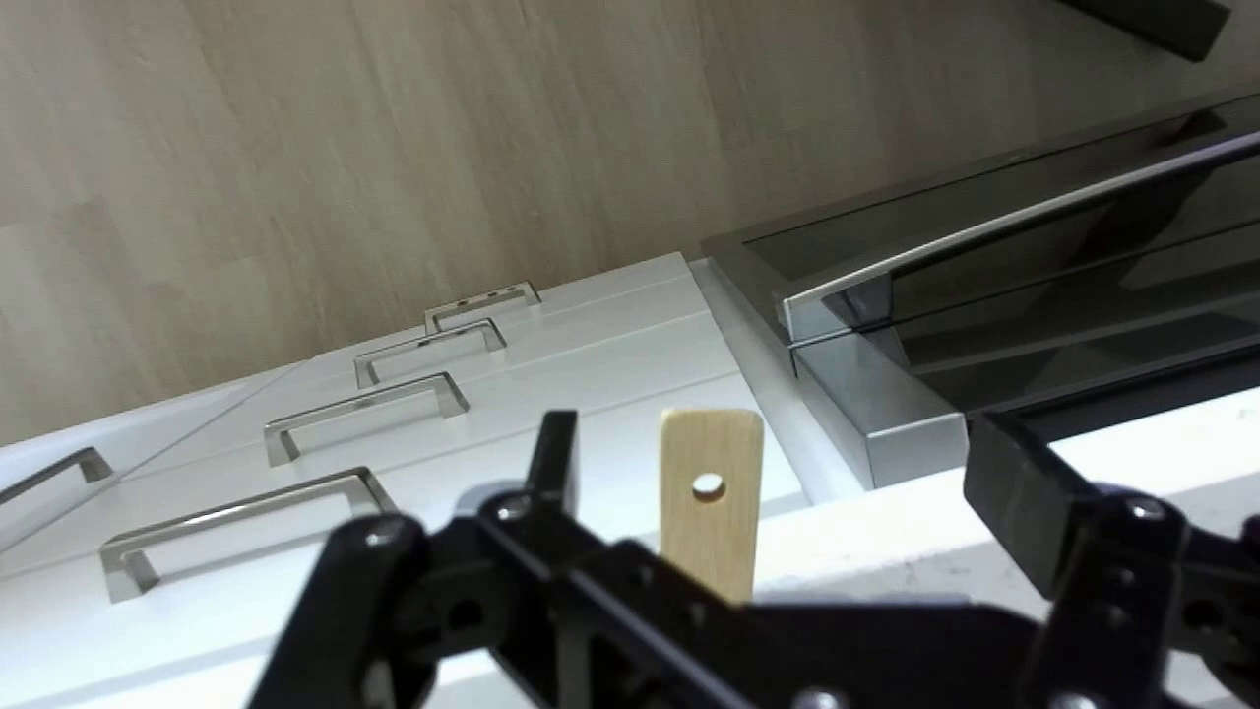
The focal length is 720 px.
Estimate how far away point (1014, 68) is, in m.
1.06
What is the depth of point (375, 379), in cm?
69.7
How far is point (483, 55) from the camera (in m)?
1.06
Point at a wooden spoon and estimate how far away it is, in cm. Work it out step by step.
Position in the image: (712, 463)
Edge pixels: (659, 502), (759, 506)
Apparent span = √((759 - 659)² + (506 - 502)²) = 100 px
Real span ≈ 2.4 cm
Distance from the camera = focal length × real span / apparent span = 720 × 2.4 / 100 = 17.3 cm
